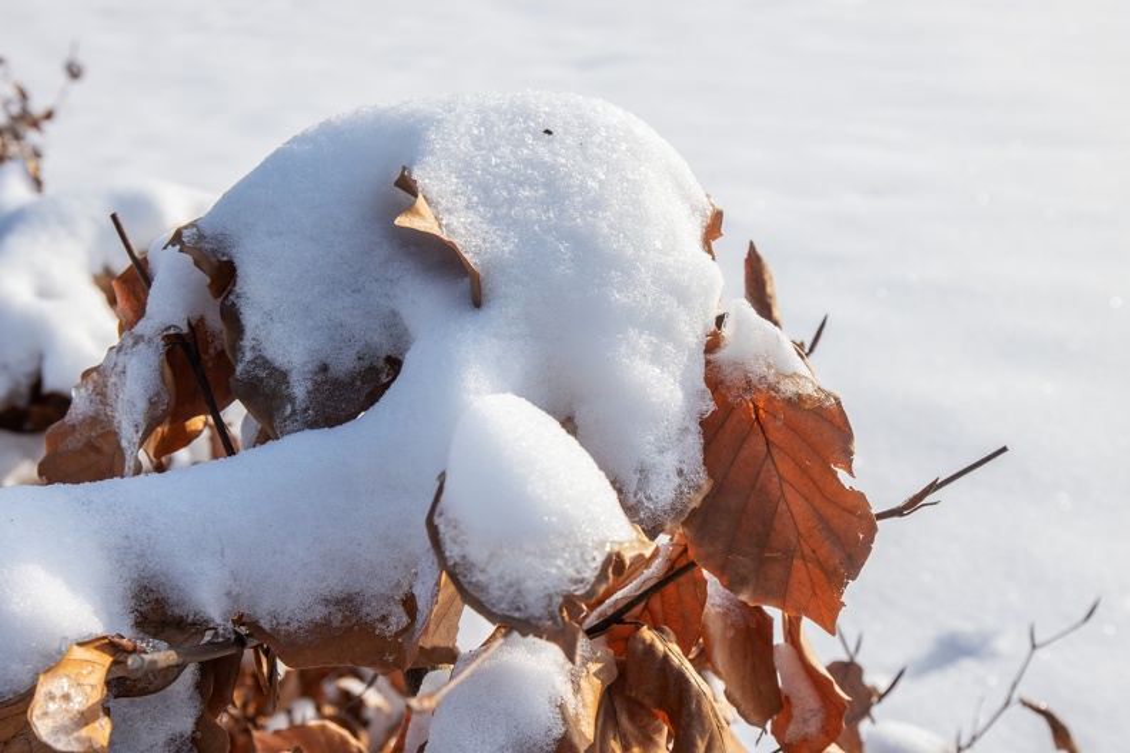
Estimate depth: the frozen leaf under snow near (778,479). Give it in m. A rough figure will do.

0.30 metres

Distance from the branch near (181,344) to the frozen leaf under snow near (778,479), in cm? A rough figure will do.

14 centimetres

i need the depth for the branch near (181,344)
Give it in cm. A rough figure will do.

32 centimetres

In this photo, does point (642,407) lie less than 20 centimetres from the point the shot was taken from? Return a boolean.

false

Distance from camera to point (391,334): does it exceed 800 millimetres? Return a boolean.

false

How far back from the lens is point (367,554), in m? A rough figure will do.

0.28 metres

